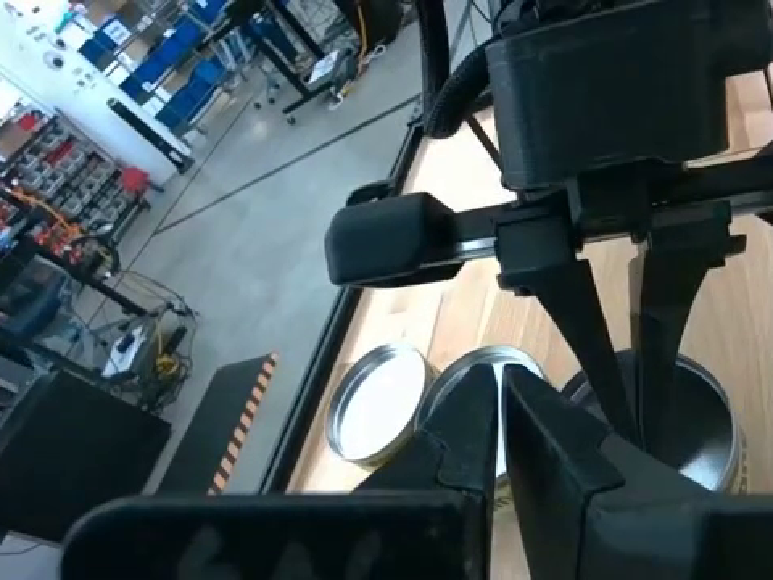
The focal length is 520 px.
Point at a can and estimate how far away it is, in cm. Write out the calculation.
Position in the image: (387, 381)
Opposite edges: (351, 461), (404, 343)
Size in pixels = √((404 - 351)² + (461 - 343)²) = 129 px
Physical size ≈ 6.8 cm
Distance from the camera = focal length × physical size / size in pixels = 520 × 6.8 / 129 = 27.4 cm
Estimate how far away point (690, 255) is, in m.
0.16
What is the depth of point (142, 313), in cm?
330.3
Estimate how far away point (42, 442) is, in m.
2.16
